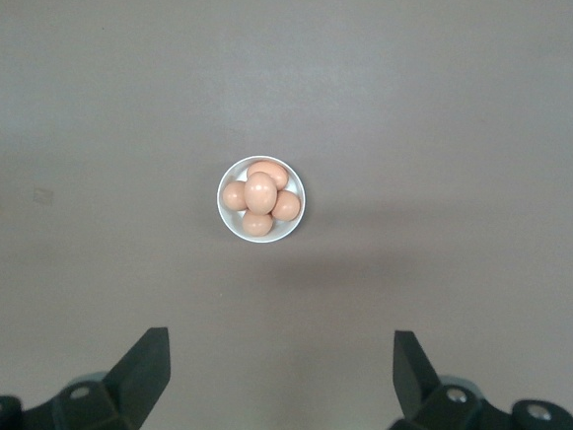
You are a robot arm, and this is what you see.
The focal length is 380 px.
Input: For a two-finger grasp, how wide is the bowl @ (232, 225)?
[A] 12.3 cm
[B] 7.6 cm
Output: A
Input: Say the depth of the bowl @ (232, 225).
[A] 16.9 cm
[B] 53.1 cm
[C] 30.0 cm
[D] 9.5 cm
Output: B
